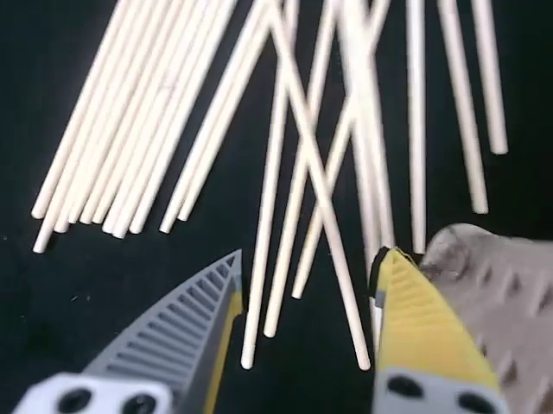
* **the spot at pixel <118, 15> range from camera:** 19.1 centimeters.
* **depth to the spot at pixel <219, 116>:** 19.1 centimeters.
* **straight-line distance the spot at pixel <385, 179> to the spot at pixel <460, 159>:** 3.9 centimeters.
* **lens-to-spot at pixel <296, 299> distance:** 19.6 centimeters.
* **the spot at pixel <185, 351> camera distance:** 8.8 centimeters.
